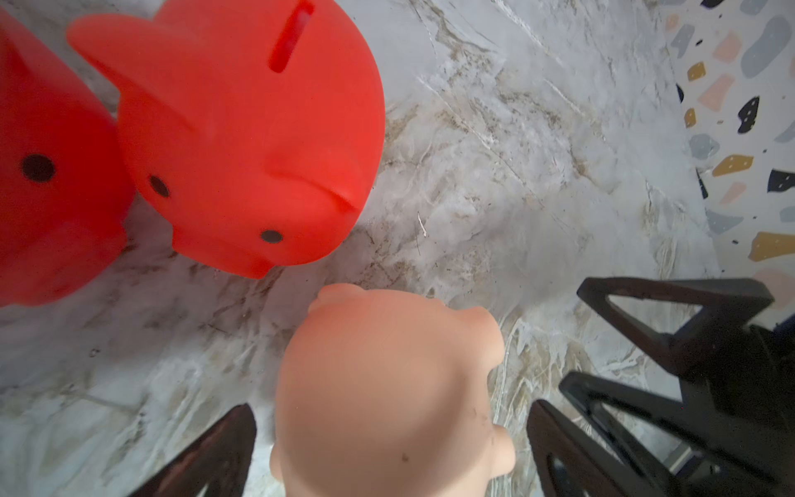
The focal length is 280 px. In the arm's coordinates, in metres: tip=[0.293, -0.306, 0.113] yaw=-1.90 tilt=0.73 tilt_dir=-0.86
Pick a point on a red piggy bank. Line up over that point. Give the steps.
Red piggy bank: pixel (246, 81)
Where the gripper would land: (331, 361)
Offset right in the picture ≈ -0.051 m
Offset up in the picture ≈ 0.099 m
Picture right, in the arm's axes = (cos(yaw), sin(yaw)) = (cos(-1.90), sin(-1.90)) = (-0.323, -0.946)
Picture up, in the arm's axes = (-sin(yaw), cos(yaw)) = (0.946, -0.323)
Move = offset right × picture right + offset up × picture up = -0.051 × (-0.323, -0.946) + 0.099 × (0.946, -0.323) = (0.110, 0.016) m
New position = tip + move = (0.293, -0.306) + (0.110, 0.016) = (0.403, -0.290) m
Distance to move = √(0.110² + 0.016²) = 0.111 m
Lined up before the move (within 0.02 m)? 0.111 ≥ 0.02, so no
